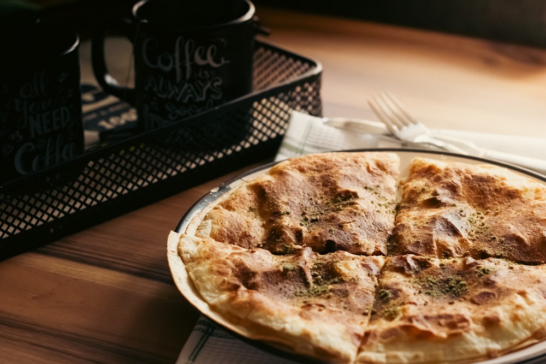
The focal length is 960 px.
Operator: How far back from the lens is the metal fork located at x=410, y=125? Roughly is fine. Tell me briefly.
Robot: About 772 millimeters.
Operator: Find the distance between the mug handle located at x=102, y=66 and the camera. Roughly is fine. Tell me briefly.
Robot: About 777 millimeters.
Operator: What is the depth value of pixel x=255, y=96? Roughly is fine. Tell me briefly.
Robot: Its depth is about 747 millimeters.
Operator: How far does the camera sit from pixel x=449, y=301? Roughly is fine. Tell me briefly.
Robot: Around 554 millimeters.
